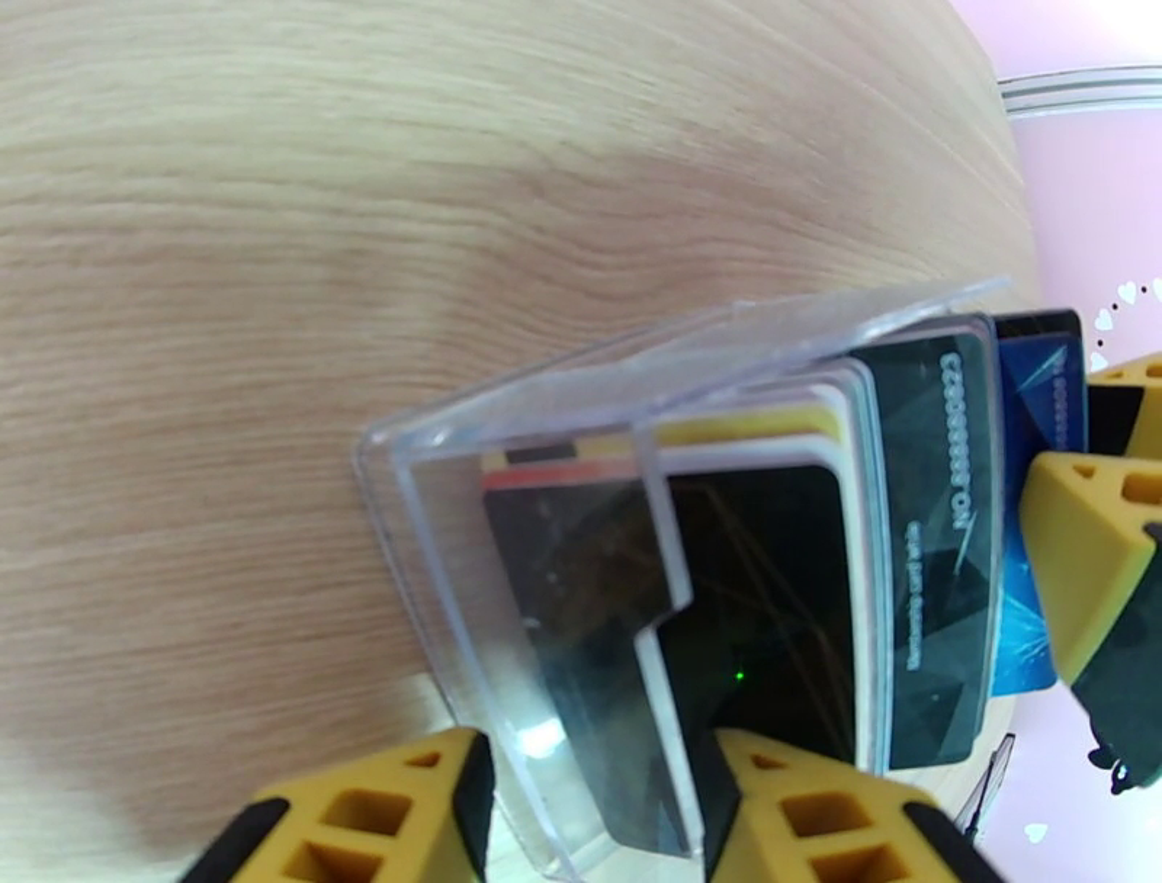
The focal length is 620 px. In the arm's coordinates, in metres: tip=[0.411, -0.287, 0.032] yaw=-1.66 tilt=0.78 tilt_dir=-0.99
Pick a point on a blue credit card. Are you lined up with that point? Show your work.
Blue credit card: pixel (1043, 366)
Going straight down, the gripper lands at: (530, 710)
Error right in the picture ~ 0.065 m
Error up in the picture ~ 0.064 m
Picture right, in the arm's axes = (cos(yaw), sin(yaw)) = (cos(-1.66), sin(-1.66)) = (-0.089, -0.996)
Picture up, in the arm's axes = (-sin(yaw), cos(yaw)) = (0.996, -0.089)
Move = error right * picture right + error up * picture up = 0.065 * (-0.089, -0.996) + 0.064 * (0.996, -0.089) = (0.058, -0.070) m
Target = tip + move = (0.411, -0.287) + (0.058, -0.070) = (0.469, -0.357) m
Distance to move = sqrt(0.058**2 + (-0.070)**2) = 0.091 m
Lined up (within 0.02 m)? 0.091 >= 0.02, so no
